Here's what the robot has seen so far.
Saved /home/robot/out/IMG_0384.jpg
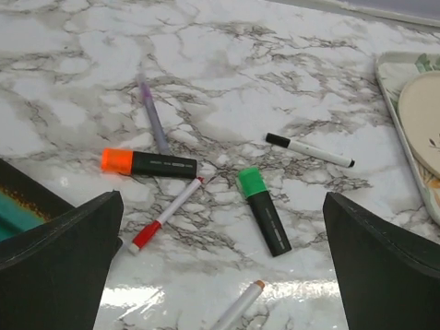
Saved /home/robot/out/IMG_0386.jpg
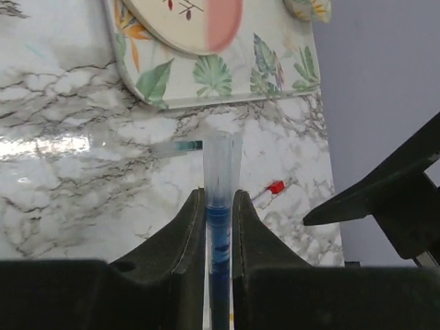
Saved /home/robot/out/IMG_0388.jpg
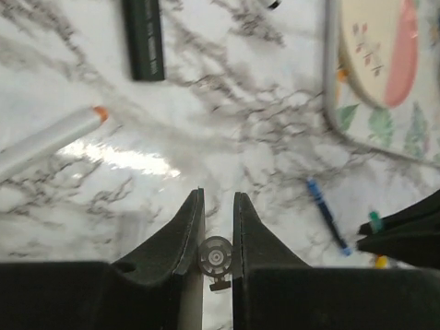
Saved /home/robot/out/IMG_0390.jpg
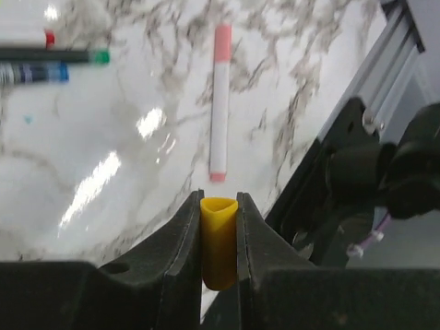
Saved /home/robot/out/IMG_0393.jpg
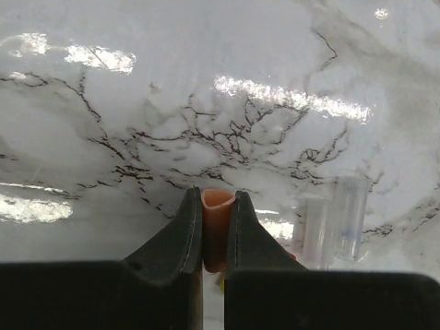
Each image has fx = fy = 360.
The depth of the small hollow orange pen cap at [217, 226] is 5 inches.
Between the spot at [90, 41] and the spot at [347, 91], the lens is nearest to the spot at [90, 41].
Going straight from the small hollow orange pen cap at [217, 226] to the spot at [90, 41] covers 3 inches.
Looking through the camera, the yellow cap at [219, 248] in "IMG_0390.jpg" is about 5 inches away.
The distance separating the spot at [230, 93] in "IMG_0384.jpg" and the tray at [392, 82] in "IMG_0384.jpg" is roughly 11 inches.
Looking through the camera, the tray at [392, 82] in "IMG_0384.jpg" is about 22 inches away.
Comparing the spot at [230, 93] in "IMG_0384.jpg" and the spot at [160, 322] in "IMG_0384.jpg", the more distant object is the spot at [230, 93] in "IMG_0384.jpg".
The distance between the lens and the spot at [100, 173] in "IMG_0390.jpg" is 9 inches.
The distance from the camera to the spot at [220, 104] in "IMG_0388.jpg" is 12 inches.
